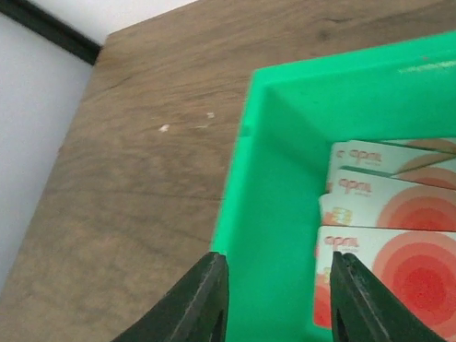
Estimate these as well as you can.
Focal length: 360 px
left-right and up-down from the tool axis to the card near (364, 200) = right by 4.8 centimeters, down by 4.3 centimeters
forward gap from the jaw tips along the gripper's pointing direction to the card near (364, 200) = 10.0 centimeters
